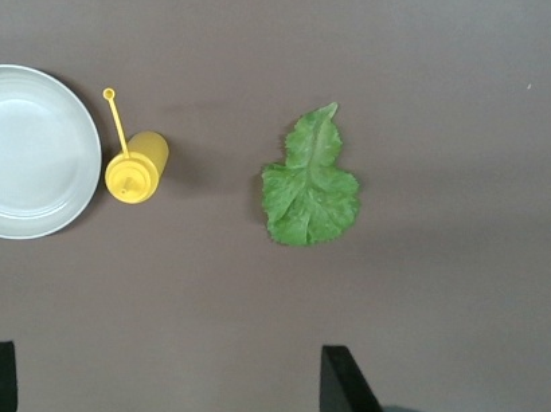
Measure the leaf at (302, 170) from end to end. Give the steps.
True size ≈ 13.7 cm
Edges: (292, 131), (322, 241)
Size in the image = √((322 − 292)² + (241 − 131)²) = 114 px
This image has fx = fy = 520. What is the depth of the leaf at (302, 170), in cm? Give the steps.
Distance = focal length × true size ÷ size in the image = 520 × 13.7 ÷ 114 = 62.5 cm
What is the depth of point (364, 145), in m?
0.60
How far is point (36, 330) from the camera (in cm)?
65.1
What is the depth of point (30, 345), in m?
0.66
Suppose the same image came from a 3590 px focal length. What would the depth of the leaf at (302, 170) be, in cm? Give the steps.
Distance = focal length × true size ÷ size in the image = 3590 × 13.7 ÷ 114 = 431.4 cm
